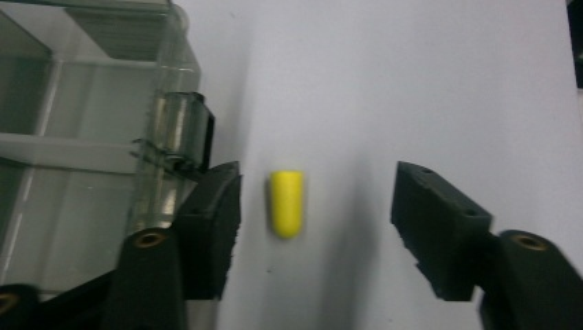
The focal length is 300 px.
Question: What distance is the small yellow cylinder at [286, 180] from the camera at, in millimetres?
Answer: 110

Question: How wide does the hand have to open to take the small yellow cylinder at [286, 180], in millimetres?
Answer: 11

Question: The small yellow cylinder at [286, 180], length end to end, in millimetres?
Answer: 25

